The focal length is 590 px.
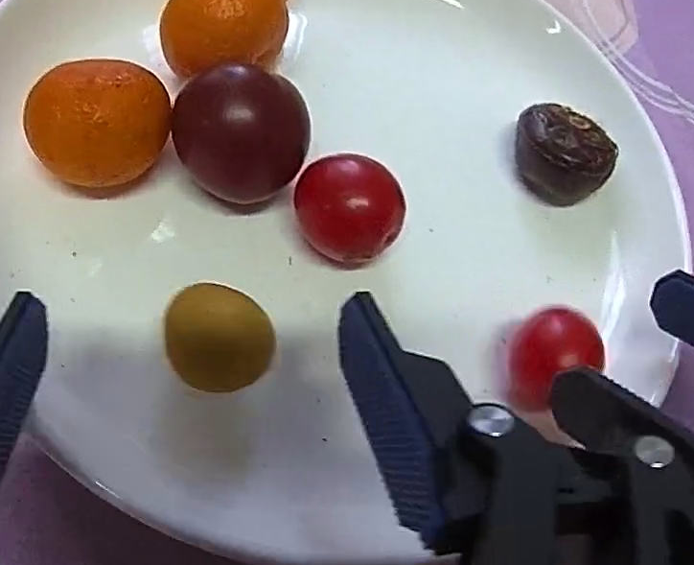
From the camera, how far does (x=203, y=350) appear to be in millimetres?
139

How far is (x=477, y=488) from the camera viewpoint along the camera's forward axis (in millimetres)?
79

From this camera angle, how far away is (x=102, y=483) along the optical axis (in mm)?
108

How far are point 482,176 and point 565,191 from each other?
3.2cm

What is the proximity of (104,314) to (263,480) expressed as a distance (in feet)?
0.21

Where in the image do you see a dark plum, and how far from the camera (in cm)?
(241, 132), 15.4 cm

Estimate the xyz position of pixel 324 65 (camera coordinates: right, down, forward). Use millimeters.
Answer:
(-7, -83, 219)

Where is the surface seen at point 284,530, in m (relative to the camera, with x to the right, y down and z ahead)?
(-0.010, 0.054, 0.120)

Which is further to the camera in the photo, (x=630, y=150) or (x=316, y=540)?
(x=630, y=150)

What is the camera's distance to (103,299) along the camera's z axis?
0.510 ft

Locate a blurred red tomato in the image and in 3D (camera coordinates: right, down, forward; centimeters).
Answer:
(555, 353), at (5.8, 2.1, 15.5)

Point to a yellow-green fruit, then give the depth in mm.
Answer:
(219, 336), 139 mm

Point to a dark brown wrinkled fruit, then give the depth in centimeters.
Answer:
[566, 152], 19.7 centimeters

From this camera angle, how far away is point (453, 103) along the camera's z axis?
0.741 ft

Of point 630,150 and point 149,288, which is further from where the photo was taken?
point 630,150

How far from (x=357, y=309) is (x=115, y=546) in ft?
0.29

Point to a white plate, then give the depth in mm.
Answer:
(328,482), 147 mm

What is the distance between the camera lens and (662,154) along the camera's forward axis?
20.4cm

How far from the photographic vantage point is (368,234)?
6.52 inches

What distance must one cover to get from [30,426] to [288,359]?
0.07 metres

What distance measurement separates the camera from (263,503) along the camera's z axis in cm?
13.2

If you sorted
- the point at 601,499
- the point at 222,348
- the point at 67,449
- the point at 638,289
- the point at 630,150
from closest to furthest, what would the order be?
the point at 601,499, the point at 67,449, the point at 222,348, the point at 638,289, the point at 630,150
